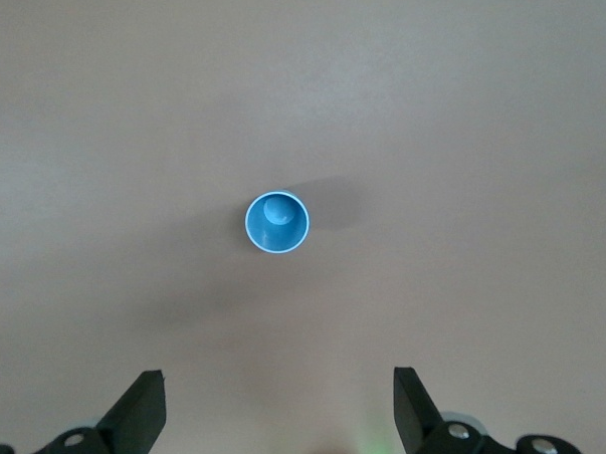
the cup at <278, 223> z distance from camera: 57.8 centimetres
d(the spot at <220, 444>, the cup at <278, 223>): 40.7 centimetres
Distance (the spot at <446, 159>, the spot at <185, 324>): 47.3 centimetres
the spot at <530, 31> z distance from camera: 52.4 centimetres
the spot at <185, 324> observed depth: 61.5 centimetres
